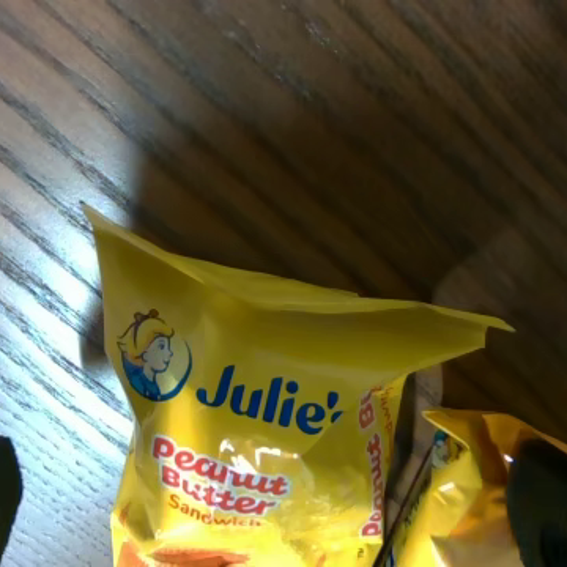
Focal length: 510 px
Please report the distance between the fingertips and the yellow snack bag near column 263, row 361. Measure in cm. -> 2.9 centimeters
